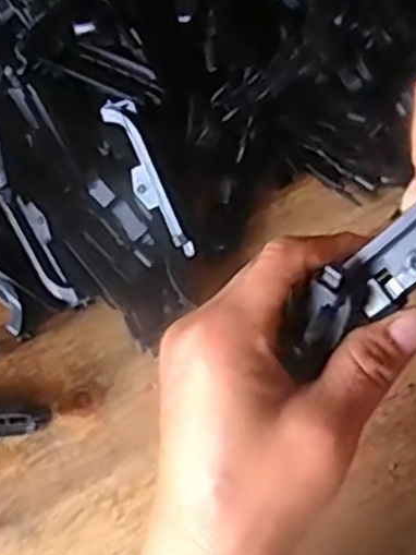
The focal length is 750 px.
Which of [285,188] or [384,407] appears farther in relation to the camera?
[285,188]

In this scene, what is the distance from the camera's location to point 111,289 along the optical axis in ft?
1.06

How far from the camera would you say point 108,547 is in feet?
0.99

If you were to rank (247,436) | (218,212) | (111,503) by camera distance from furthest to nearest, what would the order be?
1. (218,212)
2. (111,503)
3. (247,436)

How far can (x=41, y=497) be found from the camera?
31.3 centimetres

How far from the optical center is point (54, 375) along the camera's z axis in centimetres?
33.0

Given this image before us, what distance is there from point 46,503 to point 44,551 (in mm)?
17

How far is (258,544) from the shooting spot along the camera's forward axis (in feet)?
0.73

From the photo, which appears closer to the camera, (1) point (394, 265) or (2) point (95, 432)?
(1) point (394, 265)

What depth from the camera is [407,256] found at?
0.24 m

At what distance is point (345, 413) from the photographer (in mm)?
226

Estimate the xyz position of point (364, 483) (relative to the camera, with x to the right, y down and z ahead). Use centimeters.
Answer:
(6.1, 8.0, 31.2)

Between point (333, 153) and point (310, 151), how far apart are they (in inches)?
0.43

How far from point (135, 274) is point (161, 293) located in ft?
0.05

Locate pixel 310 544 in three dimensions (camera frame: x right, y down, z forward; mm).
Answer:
(39, 100, 301)

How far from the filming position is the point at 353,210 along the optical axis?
0.36 meters

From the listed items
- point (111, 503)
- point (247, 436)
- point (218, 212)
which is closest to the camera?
point (247, 436)

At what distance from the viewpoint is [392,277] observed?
0.786 feet

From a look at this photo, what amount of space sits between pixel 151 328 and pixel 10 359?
0.06m

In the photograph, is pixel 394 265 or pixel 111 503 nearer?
pixel 394 265

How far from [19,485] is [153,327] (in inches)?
3.28

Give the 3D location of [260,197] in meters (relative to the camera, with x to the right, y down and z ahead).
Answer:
(0.025, -0.038, 0.358)

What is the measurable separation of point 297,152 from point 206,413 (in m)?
0.17
